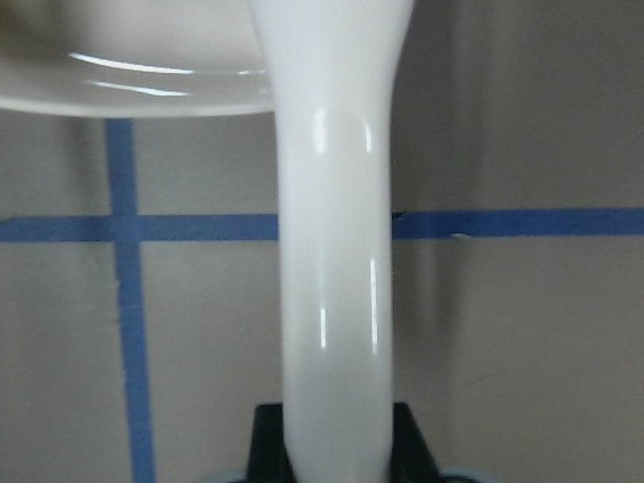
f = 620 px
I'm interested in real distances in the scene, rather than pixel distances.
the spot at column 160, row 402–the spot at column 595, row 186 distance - 18.3 centimetres
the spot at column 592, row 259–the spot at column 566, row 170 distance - 3.5 centimetres
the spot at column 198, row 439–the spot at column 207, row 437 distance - 0.4 centimetres
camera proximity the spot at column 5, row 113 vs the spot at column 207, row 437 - the spot at column 5, row 113
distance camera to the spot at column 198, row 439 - 25.2 centimetres
